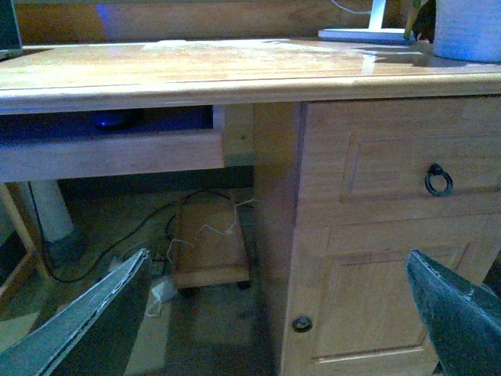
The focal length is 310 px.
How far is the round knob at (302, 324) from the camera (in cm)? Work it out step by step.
True size ≈ 4.3 cm
Edge pixels: (291, 324), (312, 324)
Size in the image = 312 - 291 = 21 px
Depth = focal length * true size / size in the image = 310 * 4.3 / 21 = 63.5 cm
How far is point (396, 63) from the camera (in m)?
0.444
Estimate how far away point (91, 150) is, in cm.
36.7
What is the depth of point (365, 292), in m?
0.584
